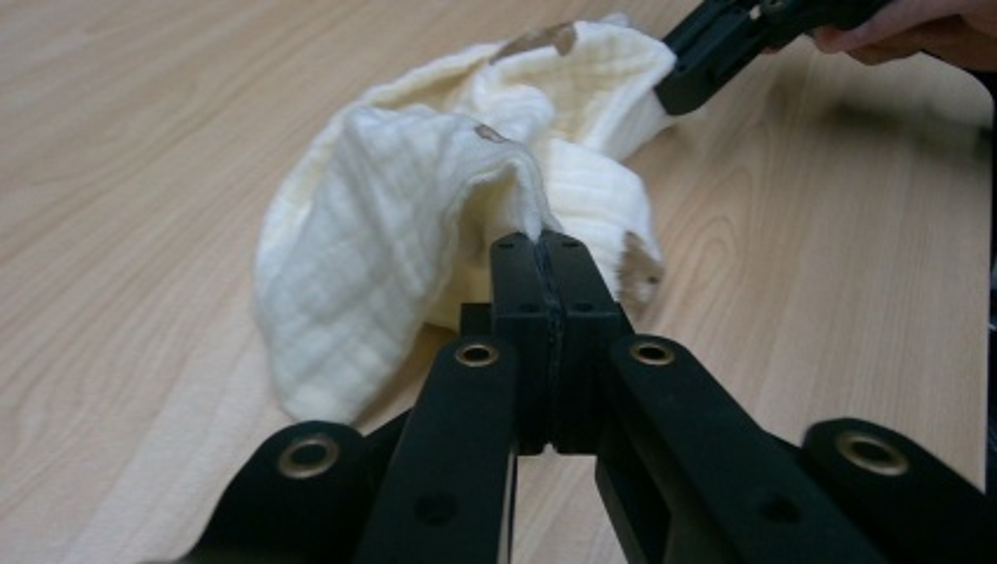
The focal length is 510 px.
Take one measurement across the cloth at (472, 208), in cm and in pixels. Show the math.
Actual size: about 16.9 cm
Edge pixels: (257, 296), (651, 136)
Size in pixels = sqrt((651 - 257)^2 + (296 - 136)^2) = 425 px
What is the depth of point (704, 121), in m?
0.26
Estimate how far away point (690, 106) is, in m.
0.21
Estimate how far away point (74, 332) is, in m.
0.17
